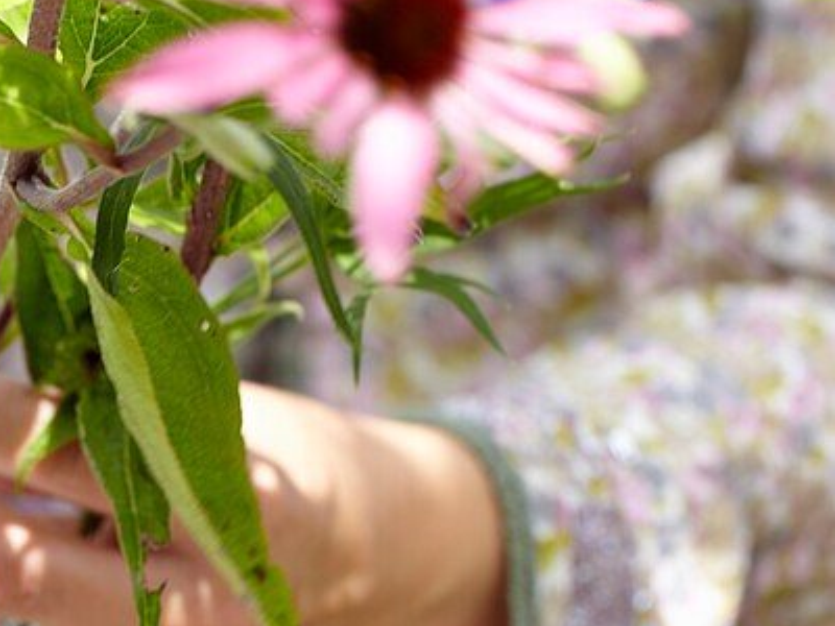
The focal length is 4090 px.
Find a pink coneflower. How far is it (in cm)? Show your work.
Pixel: (408, 19)
Endpoints: (120, 84), (675, 11)
Size in pixels = sqrt((675 - 120)^2 + (84 - 11)^2) = 560 px
Actual size: about 8.0 cm
Distance from the camera = focal length * actual size / size in pixels = 4090 * 8.0 / 560 = 58.4 cm
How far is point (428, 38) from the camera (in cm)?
58.4
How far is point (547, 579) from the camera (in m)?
0.952
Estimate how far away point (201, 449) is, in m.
0.707
